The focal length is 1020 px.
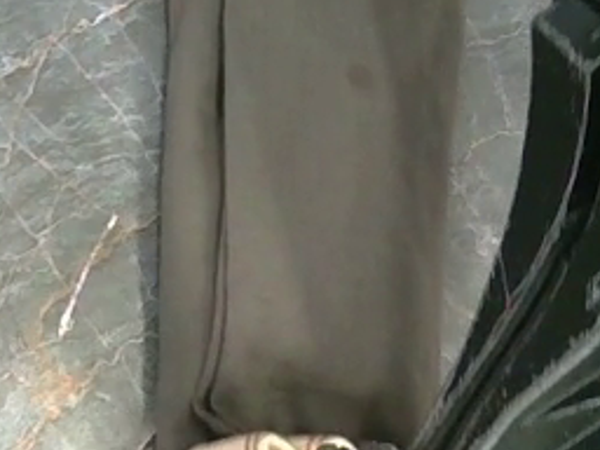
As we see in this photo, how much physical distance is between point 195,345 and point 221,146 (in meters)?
0.05

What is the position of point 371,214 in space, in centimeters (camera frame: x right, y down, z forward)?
(2.1, -0.2, 29.7)

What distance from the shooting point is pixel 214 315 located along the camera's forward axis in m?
0.27

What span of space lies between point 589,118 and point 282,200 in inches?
4.29

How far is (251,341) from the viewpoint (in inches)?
10.72

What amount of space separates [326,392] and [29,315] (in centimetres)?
8.4

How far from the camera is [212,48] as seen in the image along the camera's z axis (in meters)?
0.28

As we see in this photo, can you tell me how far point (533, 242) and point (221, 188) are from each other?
92 millimetres

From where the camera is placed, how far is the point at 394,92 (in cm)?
30.7

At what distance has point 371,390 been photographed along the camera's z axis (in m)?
0.29

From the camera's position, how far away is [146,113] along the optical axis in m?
0.27

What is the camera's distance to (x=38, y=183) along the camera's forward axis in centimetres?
25.0

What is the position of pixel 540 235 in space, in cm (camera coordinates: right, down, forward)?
(5.2, 0.2, 21.5)

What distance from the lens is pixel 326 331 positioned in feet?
0.93

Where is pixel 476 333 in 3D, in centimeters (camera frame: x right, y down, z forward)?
(4.1, 2.5, 22.9)

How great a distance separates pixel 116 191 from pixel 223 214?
3.0cm

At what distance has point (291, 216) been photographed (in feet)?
0.93
